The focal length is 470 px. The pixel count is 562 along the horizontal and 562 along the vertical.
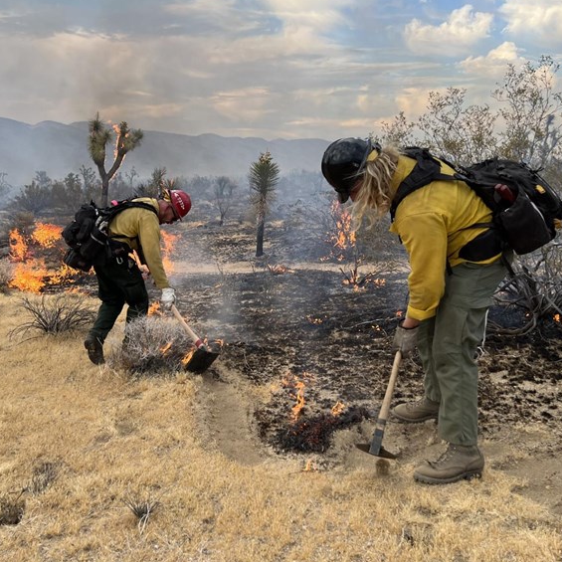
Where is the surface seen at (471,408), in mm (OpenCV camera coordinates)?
(1177, 785, 2876)

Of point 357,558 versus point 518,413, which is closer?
point 357,558

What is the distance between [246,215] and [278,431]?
20.2 metres

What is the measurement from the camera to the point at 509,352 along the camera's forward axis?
192 inches

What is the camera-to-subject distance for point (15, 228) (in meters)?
14.7

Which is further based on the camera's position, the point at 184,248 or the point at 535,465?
the point at 184,248

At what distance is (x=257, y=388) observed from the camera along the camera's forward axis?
4.43 metres

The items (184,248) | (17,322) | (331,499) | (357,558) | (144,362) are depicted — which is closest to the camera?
(357,558)

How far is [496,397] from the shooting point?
13.1 ft

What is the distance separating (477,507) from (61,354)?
4297 mm

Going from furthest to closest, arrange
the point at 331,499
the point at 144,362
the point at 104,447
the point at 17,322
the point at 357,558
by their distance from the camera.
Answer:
the point at 17,322 > the point at 144,362 > the point at 104,447 > the point at 331,499 > the point at 357,558

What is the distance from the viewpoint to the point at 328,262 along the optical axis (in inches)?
489

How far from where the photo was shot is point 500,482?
9.19ft

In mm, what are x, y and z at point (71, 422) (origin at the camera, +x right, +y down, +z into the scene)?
(-1602, 1079, 3595)

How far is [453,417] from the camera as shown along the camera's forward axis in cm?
287

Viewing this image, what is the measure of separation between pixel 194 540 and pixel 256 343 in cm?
323

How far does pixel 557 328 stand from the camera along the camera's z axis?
535cm

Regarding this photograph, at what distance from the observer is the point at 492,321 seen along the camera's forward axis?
5448 millimetres

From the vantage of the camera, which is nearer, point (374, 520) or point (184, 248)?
point (374, 520)

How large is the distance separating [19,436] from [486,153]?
619 cm

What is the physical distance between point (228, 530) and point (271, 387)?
202 cm

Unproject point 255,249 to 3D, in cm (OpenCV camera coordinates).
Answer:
(-84, -103, 1541)

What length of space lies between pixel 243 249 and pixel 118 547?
13.3 metres
